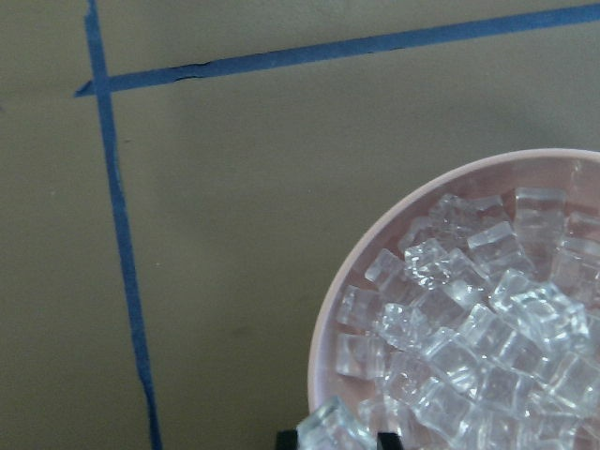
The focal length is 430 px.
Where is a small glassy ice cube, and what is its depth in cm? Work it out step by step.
Position in the image: (361, 305)
Edge pixels: (354, 326), (366, 289)
Size in the image = √((366 - 354)² + (326 - 289)²) = 39 px
Real size ≈ 2.1 cm
Depth = focal length · real size / size in the image = 430 · 2.1 / 39 = 23.2 cm
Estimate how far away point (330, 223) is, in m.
0.282
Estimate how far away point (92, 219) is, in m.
0.292
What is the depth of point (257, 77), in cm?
27.9
